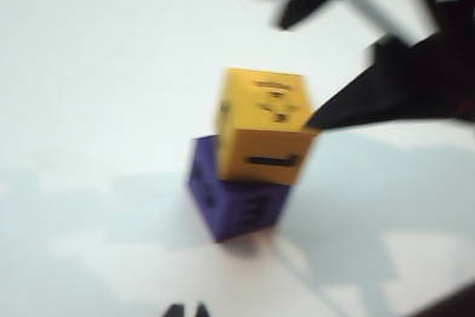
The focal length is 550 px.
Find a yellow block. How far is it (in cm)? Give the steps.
Pixel: (263, 141)
Endpoints: (263, 180), (270, 72)
Apparent size = √((270 - 263)² + (180 - 72)²) = 108 px
Physical size ≈ 6.7 cm
Distance from the camera = focal length × physical size / apparent size = 550 × 6.7 / 108 = 34.1 cm
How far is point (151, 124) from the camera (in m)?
0.422
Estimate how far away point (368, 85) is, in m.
0.228
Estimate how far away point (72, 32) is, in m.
0.475
